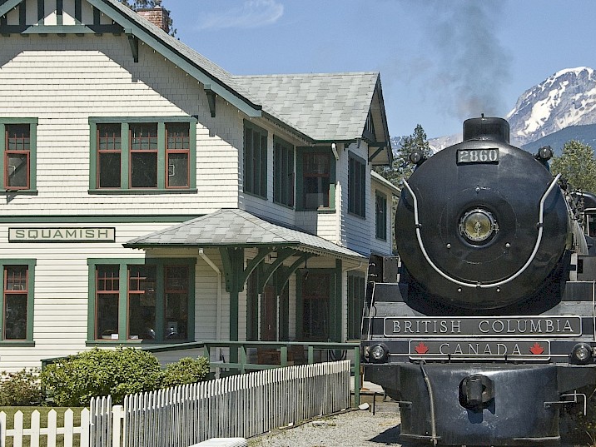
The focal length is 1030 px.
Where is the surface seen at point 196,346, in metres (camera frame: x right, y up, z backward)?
(-1.89, -2.28, -19.17)

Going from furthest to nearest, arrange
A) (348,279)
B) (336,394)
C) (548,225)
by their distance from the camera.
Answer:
1. (348,279)
2. (336,394)
3. (548,225)

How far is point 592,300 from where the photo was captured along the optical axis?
1078cm

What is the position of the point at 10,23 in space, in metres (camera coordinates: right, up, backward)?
(-6.05, 4.20, -21.79)

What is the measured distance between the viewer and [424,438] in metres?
10.5

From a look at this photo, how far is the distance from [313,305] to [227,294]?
5064mm

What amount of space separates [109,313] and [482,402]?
1246 cm

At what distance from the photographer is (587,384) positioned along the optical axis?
34.0 feet

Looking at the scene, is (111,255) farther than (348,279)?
No

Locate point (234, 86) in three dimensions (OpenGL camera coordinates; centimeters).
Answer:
(-140, 300, -2273)

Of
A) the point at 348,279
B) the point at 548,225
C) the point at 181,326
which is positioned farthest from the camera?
the point at 348,279

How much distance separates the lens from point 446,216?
1098 centimetres

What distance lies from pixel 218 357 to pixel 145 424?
31.9ft

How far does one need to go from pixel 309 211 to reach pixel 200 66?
19.1 feet

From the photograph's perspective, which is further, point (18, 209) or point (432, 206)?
point (18, 209)

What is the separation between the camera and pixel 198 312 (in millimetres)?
21028

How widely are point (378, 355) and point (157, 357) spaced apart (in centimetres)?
1039

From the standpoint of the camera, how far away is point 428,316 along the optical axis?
1130cm

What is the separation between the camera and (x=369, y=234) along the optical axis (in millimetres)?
29316

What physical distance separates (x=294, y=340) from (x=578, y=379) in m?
14.9

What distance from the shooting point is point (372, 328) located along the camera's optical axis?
11.5 m

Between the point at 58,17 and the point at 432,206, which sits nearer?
the point at 432,206

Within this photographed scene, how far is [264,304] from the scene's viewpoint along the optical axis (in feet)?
74.7
